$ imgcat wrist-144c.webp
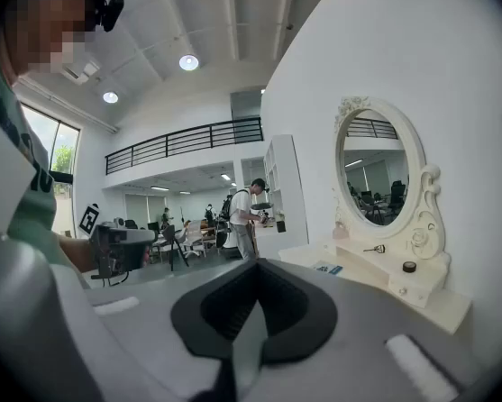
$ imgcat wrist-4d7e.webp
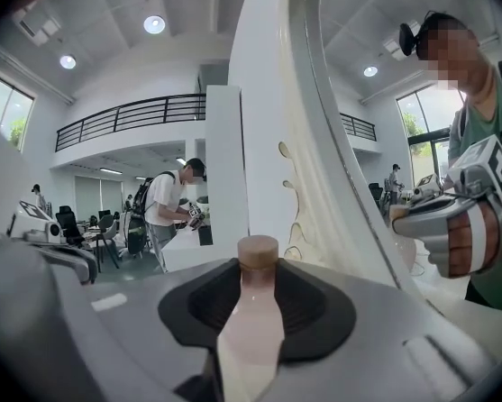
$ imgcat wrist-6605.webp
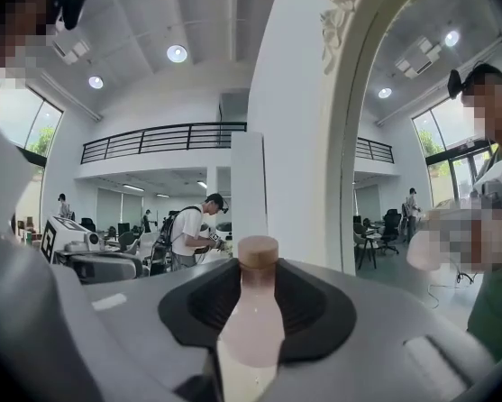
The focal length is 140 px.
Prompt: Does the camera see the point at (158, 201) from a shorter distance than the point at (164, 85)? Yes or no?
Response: No.

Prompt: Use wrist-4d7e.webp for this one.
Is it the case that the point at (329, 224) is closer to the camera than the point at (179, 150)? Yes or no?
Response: Yes.

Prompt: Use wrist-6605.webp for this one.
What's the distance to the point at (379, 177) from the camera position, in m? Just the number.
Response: 4.01

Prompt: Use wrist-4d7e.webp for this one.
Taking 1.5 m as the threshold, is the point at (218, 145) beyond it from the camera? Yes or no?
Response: No.

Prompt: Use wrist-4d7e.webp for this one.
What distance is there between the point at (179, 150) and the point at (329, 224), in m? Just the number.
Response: 4.17

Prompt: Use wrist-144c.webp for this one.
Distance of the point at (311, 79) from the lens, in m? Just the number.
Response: 0.76

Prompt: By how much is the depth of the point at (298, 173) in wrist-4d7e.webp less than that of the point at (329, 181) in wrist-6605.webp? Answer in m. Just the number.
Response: 0.03

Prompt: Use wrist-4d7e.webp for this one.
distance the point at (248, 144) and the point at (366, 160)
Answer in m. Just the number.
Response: 6.00

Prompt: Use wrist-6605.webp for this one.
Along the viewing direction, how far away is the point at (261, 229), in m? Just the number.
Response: 0.97

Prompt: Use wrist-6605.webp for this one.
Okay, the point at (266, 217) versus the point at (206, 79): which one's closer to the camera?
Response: point at (266, 217)

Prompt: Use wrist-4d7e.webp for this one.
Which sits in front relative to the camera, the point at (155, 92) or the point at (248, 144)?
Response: point at (248, 144)

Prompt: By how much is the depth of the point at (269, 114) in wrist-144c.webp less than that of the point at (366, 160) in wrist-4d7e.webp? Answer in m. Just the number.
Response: 1.81

